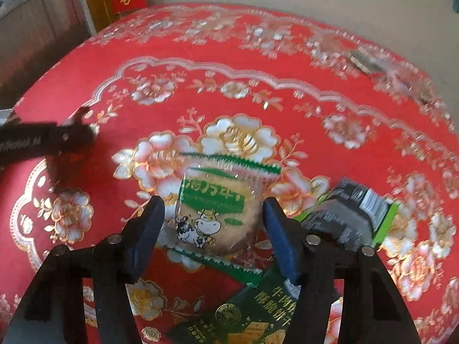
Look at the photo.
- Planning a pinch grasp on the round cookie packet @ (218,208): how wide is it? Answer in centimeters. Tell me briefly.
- Around 4.5 centimeters across.
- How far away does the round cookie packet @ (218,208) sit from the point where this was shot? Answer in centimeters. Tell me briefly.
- Somewhere near 10.2 centimeters.
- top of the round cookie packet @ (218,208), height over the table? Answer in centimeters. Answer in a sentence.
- Its top is 2.6 centimeters up.
